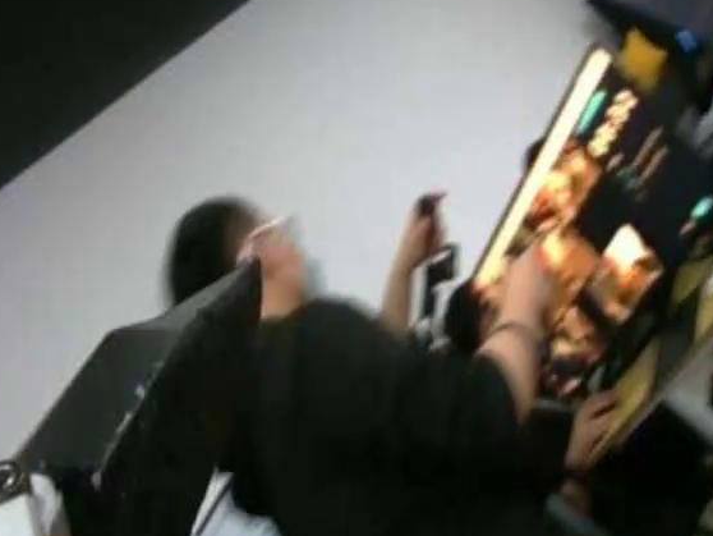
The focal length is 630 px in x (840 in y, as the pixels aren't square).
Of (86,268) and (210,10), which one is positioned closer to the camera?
(86,268)

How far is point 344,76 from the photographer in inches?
151.25

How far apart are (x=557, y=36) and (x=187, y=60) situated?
2.441 metres

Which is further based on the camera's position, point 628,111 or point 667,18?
point 667,18

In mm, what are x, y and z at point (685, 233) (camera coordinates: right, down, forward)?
(703, -57, 1243)

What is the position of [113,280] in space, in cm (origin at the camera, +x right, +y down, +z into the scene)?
(-110.2, 4.9, 305.5)

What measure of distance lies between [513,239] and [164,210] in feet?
7.328

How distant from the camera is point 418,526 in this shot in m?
0.815

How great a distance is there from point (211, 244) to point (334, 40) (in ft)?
10.071

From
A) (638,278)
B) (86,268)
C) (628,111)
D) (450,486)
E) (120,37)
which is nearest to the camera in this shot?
(450,486)

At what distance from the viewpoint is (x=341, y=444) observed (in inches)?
31.99

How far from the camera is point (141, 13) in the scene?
3653 millimetres

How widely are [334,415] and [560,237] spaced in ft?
2.521

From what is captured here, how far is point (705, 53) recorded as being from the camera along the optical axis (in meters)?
1.684

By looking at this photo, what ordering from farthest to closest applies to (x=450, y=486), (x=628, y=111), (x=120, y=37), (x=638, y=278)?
(x=120, y=37), (x=638, y=278), (x=628, y=111), (x=450, y=486)

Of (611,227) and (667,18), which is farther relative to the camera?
(667,18)

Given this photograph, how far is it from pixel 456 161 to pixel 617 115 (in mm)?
2502

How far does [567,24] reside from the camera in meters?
4.338

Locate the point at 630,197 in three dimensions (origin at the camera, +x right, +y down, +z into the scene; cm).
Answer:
(57.9, -11.3, 124.9)

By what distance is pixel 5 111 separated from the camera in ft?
10.474

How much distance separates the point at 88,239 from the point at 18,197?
14.55 inches

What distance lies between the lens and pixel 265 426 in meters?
0.854

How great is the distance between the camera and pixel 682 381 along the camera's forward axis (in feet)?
4.181
